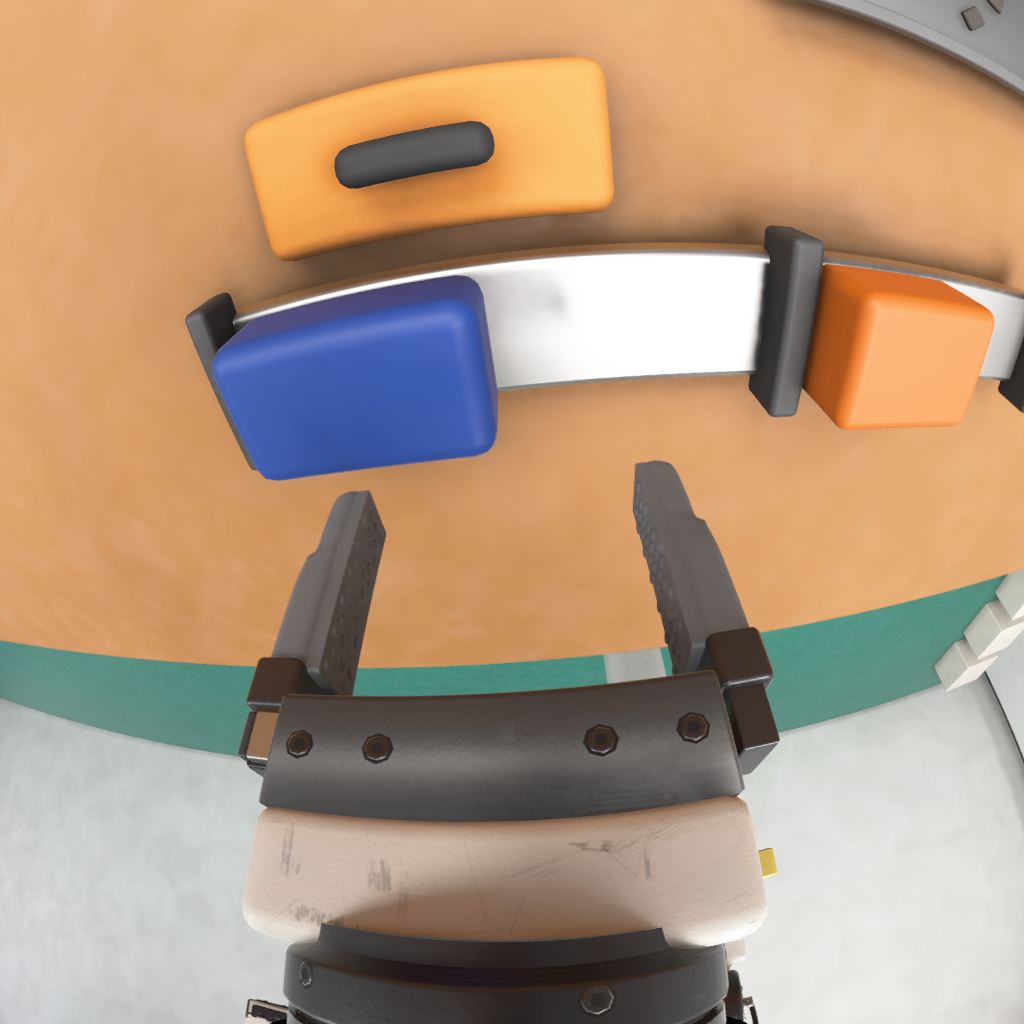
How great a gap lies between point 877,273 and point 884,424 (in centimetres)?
5.8

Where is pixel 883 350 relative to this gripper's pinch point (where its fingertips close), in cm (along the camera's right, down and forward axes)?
(12.7, -5.1, -0.4)

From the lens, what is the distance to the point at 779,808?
7.811 ft

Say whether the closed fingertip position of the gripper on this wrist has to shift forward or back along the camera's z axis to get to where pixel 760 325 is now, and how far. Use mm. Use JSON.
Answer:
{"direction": "forward", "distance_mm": 39}

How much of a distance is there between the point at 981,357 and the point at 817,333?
7.4cm

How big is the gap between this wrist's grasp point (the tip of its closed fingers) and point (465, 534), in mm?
154

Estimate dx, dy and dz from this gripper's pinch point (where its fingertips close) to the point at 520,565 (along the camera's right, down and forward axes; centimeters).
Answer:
(0.7, 3.6, 16.9)

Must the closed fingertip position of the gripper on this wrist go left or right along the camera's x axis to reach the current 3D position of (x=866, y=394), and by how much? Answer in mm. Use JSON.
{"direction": "right", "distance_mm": 126}

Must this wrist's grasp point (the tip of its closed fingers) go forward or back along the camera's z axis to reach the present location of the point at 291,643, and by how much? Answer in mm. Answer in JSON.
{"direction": "back", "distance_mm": 40}

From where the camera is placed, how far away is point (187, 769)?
292.3cm

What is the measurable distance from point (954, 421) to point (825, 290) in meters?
0.082

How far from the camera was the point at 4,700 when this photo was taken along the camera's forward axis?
3.290 metres

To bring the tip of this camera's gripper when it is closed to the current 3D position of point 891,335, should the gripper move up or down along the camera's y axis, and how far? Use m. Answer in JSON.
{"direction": "up", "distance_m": 0.055}

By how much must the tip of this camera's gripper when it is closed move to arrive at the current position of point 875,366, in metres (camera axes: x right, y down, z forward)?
(0.126, -0.046, 0.000)

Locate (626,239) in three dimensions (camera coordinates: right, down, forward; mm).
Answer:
(46, -109, 173)

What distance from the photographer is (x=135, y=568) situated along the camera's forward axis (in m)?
0.305

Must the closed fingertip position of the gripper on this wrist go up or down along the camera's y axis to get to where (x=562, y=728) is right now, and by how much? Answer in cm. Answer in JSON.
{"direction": "down", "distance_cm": 3.3}

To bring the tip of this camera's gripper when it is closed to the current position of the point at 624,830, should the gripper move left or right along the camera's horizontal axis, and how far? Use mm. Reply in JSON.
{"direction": "right", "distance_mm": 16}

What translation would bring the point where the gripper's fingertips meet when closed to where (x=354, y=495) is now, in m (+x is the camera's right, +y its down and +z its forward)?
(-0.039, -0.001, -0.006)

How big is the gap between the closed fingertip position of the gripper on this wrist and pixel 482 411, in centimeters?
3.3
